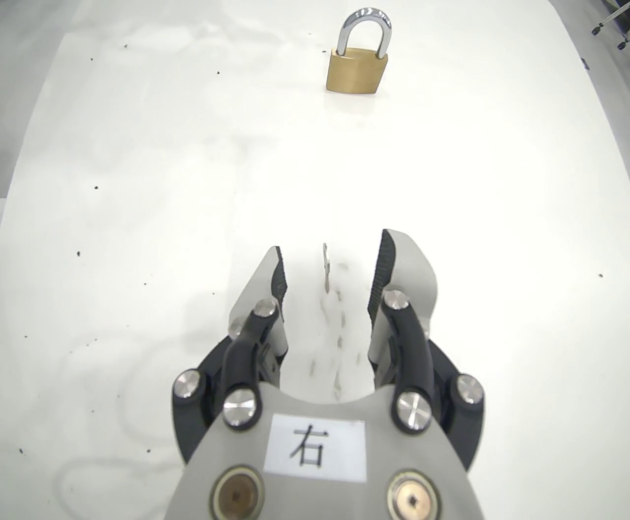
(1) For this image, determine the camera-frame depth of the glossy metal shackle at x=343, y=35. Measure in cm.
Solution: I'd say 17.0 cm.
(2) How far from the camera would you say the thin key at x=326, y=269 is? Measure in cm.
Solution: It's 16.2 cm away.
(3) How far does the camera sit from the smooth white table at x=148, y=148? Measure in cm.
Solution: Close to 17.3 cm.
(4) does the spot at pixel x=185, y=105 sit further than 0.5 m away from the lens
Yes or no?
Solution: no
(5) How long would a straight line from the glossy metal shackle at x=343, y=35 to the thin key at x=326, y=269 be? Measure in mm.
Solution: roughly 174 mm
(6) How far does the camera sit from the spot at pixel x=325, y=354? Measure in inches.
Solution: Roughly 5.9 in from the viewpoint.
